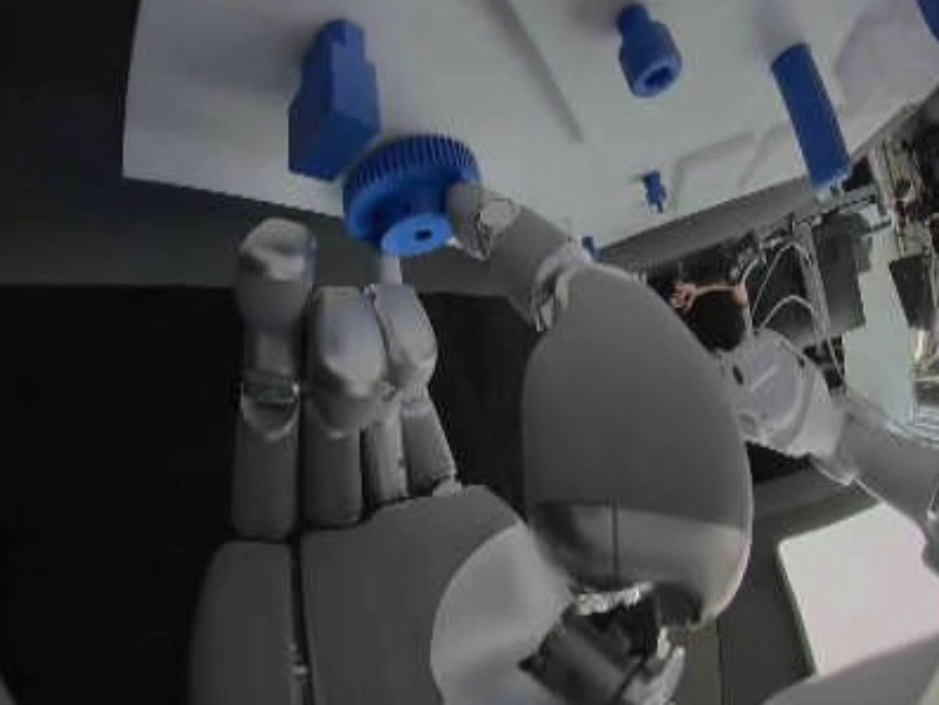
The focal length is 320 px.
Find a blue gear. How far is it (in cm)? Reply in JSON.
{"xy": [398, 195], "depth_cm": 11.7}
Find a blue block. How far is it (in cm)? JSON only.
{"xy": [334, 112], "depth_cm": 5.4}
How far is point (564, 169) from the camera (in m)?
0.157
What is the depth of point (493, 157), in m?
0.135
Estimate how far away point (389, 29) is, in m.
0.068
